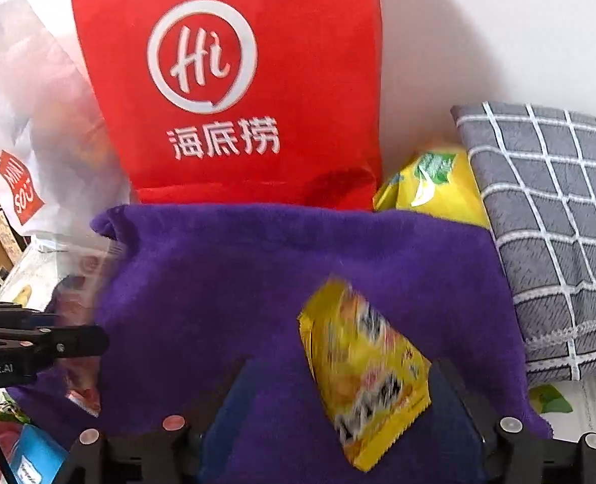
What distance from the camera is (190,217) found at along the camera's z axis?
25.6 centimetres

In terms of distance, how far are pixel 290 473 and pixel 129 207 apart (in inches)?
10.51

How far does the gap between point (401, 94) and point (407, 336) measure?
8.85 inches

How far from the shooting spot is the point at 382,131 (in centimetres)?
29.5

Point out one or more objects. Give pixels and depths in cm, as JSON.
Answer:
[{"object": "grey checked cloth", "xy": [589, 240], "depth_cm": 15.4}, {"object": "yellow snack packet", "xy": [367, 377], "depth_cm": 12.5}]

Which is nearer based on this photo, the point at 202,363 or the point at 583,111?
the point at 202,363

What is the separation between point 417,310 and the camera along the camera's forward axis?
18.3cm

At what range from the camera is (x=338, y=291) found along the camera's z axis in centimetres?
13.2

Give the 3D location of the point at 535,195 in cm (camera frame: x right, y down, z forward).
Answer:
(16.6, -4.0, 17.4)

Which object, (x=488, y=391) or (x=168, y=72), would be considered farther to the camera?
(x=168, y=72)

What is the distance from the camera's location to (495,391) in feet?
0.37

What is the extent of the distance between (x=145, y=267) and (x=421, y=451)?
25.4cm

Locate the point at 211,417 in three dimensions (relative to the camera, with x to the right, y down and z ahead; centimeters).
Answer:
(-2.6, 4.8, 7.5)

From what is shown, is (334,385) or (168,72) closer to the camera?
(334,385)

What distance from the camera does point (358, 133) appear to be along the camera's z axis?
195 mm

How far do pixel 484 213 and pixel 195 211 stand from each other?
0.23 meters

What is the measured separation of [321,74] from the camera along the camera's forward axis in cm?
17.1

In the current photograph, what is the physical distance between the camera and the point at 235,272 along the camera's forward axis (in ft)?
0.77
